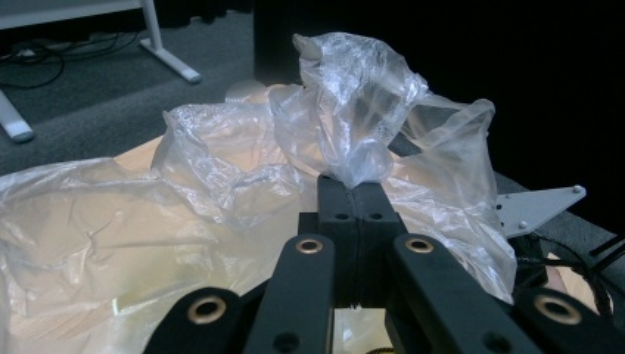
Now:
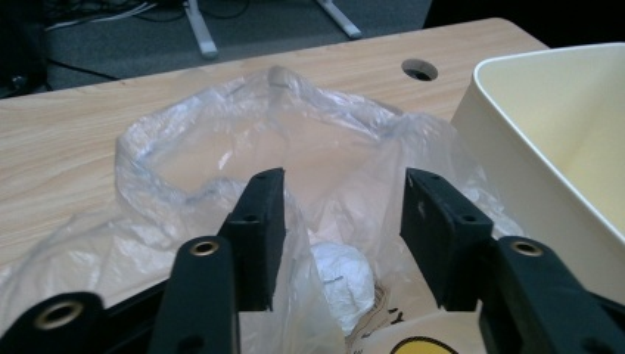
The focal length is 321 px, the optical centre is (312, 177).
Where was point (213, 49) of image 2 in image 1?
[25, 129]
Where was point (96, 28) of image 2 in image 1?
out of view
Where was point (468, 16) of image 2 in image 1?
[287, 51]
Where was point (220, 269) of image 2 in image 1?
on the gripper
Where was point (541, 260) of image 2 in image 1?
on the gripper
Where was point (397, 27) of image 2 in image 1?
[236, 61]
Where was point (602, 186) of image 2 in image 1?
hidden
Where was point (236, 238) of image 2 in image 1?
on the gripper
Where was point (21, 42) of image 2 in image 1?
out of view
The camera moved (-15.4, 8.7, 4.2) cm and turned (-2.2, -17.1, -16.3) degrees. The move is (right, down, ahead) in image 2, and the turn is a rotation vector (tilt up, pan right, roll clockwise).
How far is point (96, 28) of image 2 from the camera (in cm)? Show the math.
Same point in image 1: out of view, so can't triangulate
Depth ≈ 147.6 cm
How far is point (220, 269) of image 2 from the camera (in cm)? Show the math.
Same point in image 1: it moves with the camera, so can't triangulate
Depth ≈ 6.1 cm
